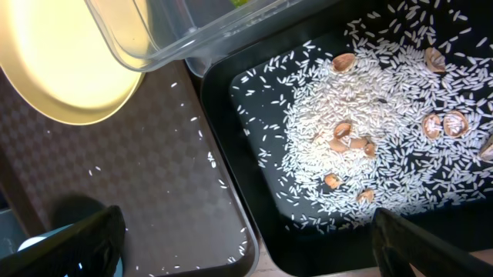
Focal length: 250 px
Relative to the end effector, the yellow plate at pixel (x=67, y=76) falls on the left.
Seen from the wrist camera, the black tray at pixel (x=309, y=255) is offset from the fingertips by 0.058 m right.
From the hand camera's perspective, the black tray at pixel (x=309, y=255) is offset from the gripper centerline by 0.117 m down.
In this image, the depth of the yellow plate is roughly 0.260 m.
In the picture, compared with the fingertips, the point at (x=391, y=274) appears lower.
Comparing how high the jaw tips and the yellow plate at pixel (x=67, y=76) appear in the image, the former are lower.
